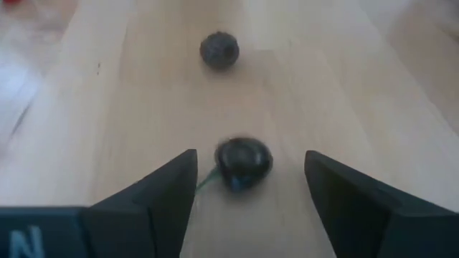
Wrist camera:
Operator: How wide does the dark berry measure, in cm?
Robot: 2.3
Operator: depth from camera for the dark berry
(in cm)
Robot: 9.4
